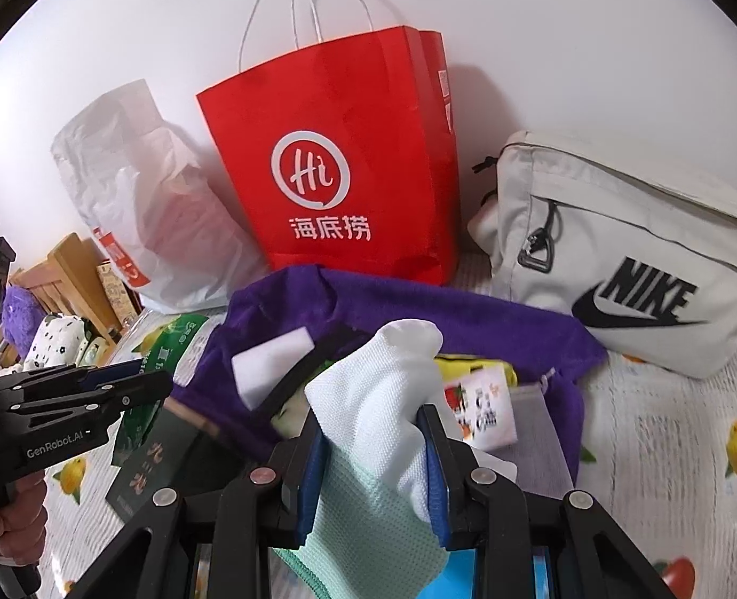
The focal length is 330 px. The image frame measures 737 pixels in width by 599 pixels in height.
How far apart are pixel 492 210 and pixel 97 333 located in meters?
1.265

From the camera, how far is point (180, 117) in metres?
0.399

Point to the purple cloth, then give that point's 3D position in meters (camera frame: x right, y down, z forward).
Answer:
[420, 309], at (0.053, 0.010, 0.331)

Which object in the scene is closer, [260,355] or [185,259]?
[260,355]

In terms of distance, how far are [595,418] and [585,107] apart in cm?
32.8

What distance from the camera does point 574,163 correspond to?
221 mm

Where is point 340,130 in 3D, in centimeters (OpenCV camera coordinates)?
(-2.4, -14.4, 25.3)

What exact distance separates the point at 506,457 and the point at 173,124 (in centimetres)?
60.2

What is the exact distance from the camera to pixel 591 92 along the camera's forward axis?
0.817 feet

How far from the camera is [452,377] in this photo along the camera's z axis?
0.255 metres

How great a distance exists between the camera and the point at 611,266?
217mm

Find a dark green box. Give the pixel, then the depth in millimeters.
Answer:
(158, 458), 197 millimeters

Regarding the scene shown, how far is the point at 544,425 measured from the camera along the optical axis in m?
0.187

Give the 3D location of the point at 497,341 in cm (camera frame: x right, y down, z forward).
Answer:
(11.9, 3.8, 28.5)

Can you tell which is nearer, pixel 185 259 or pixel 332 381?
pixel 332 381

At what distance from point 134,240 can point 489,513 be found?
15.95 inches

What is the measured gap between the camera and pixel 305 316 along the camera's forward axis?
14.48 inches

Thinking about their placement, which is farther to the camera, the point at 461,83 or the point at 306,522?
the point at 461,83

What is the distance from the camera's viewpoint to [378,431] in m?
0.091
